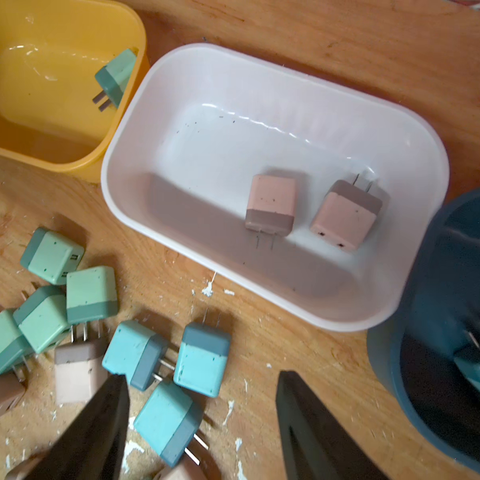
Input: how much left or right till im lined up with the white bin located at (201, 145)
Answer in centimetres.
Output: left by 0.3cm
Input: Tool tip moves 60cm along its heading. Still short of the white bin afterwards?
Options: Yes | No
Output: No
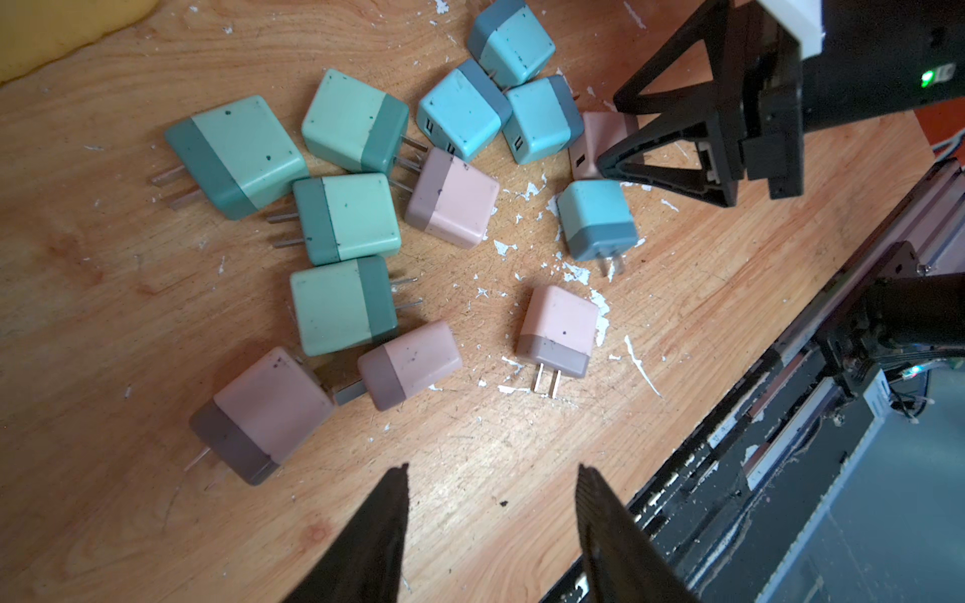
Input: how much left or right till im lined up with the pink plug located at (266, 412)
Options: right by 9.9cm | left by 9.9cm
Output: left by 9.9cm
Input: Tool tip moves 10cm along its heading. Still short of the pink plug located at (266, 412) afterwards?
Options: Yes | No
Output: No
